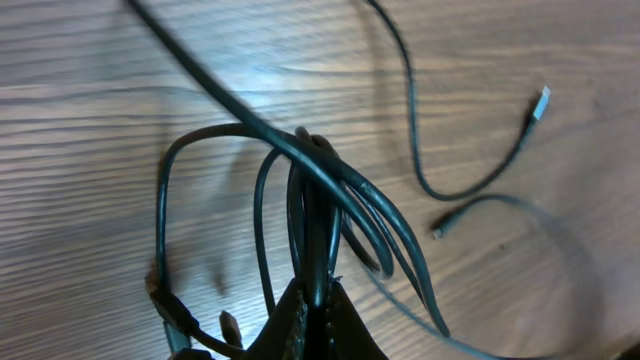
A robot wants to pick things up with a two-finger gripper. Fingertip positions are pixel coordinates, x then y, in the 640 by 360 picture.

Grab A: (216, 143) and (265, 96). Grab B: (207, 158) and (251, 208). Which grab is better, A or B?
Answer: A

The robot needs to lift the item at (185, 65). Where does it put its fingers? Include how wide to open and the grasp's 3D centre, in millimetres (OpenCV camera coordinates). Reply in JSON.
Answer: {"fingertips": [[215, 132], [251, 91]], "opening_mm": 29, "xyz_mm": [-47, -37, 174]}

